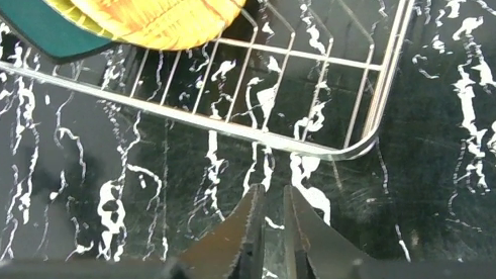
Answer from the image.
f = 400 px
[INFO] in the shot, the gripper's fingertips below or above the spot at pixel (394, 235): Above
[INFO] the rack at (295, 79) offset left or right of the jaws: Right 1.6 centimeters
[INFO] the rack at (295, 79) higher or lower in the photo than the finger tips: Higher
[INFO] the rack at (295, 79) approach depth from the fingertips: 15.9 centimeters
